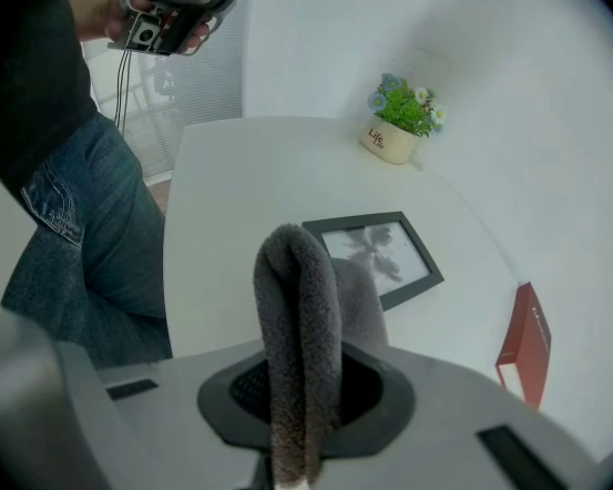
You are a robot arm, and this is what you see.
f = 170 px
measured depth of the potted plant at x=400, y=115 ... 27.1 centimetres.
the point at x=223, y=140 range from camera ... 27.8 centimetres.
depth reading for the point at x=204, y=252 ... 15.3 centimetres.
